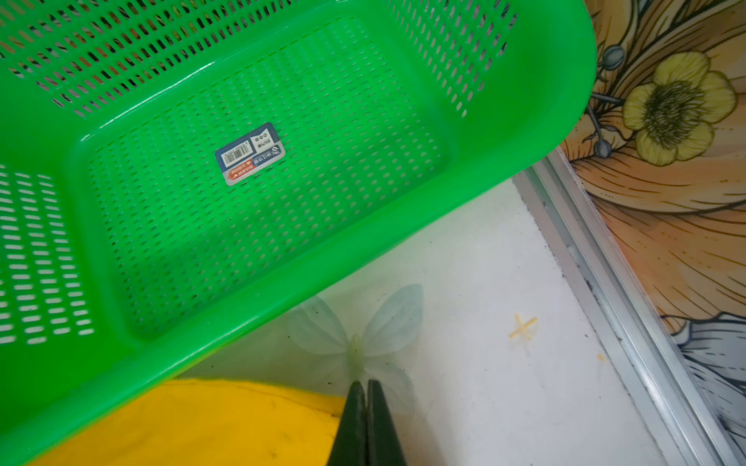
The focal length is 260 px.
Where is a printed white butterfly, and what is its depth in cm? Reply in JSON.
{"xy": [356, 358], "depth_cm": 19.2}
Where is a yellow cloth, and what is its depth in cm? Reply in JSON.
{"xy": [200, 423], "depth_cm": 18.6}
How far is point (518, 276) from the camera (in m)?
0.195
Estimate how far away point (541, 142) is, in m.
0.114
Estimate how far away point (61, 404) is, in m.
0.103
